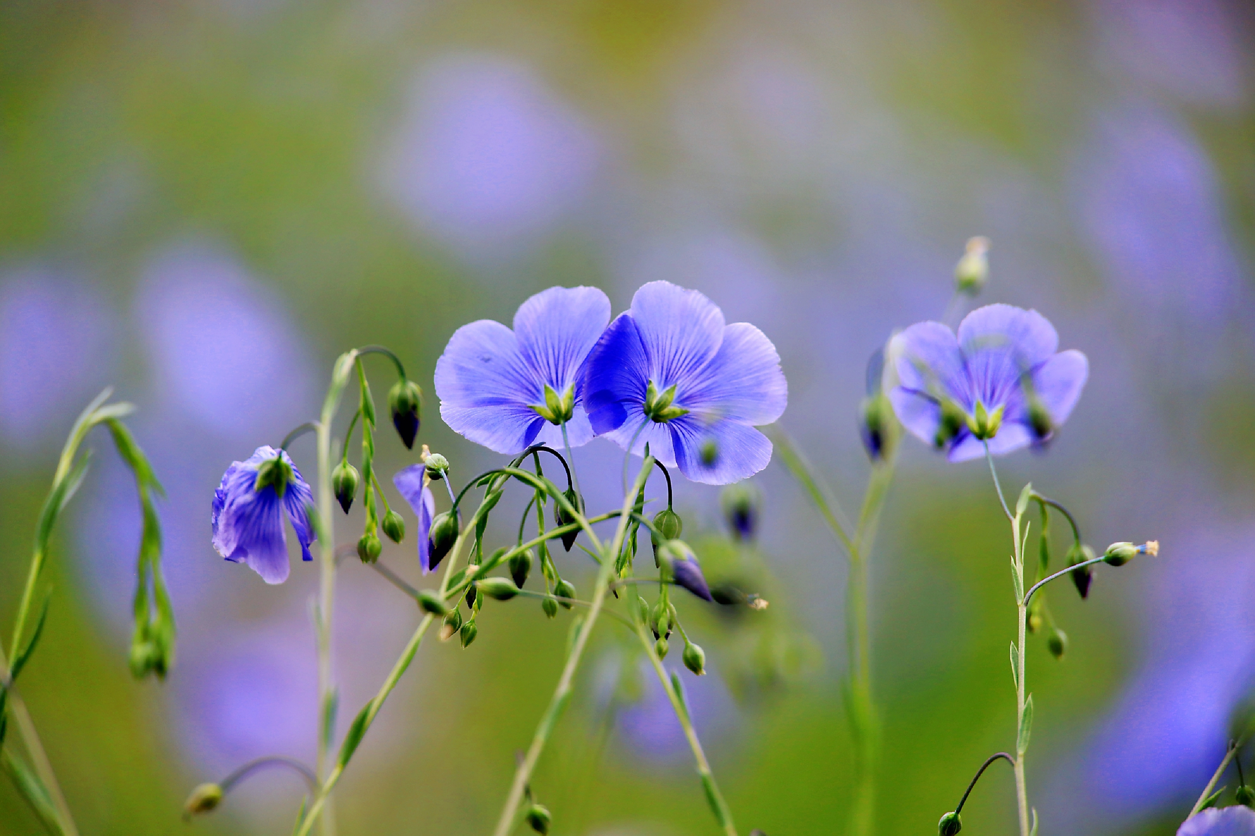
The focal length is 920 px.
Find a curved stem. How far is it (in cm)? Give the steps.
Position in the image: (1057, 576)
Edge pixels: (1024, 594), (1104, 558)
Size in the image = sqrt((1104 - 1024)^2 + (594 - 558)^2) = 88 px
True size: about 1.3 cm
Distance = focal length * true size / size in the image = 920 * 1.3 / 88 = 13.6 cm
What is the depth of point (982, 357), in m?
0.157
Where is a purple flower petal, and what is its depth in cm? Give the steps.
Position in the image: (418, 506)
Edge pixels: (411, 465), (429, 569)
Size in the image = sqrt((429 - 411)^2 + (569 - 465)^2) = 106 px
True size: about 1.7 cm
Distance = focal length * true size / size in the image = 920 * 1.7 / 106 = 14.8 cm
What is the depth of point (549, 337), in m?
0.150
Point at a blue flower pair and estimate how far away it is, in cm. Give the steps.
Position in the image: (619, 380)
Edge pixels: (435, 365), (787, 393)
Size in the image = sqrt((787 - 435)^2 + (393 - 365)^2) = 353 px
True size: about 5.8 cm
Distance = focal length * true size / size in the image = 920 * 5.8 / 353 = 15.1 cm
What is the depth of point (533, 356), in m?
0.151
